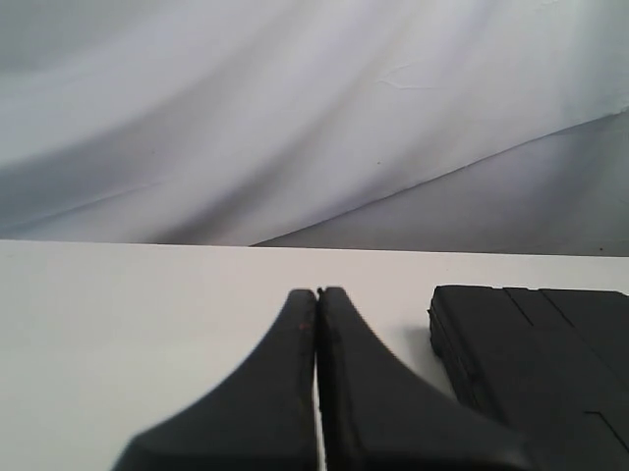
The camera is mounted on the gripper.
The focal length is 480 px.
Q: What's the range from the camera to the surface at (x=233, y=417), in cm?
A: It's about 6.2cm away.
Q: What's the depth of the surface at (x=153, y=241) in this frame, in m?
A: About 0.976m from the camera.
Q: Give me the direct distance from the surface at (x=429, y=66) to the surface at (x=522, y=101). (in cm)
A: Close to 19.5cm.
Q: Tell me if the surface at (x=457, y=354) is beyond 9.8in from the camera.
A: yes
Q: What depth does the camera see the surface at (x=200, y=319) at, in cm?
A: Close to 53.5cm.
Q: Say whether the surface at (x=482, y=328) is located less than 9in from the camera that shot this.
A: no
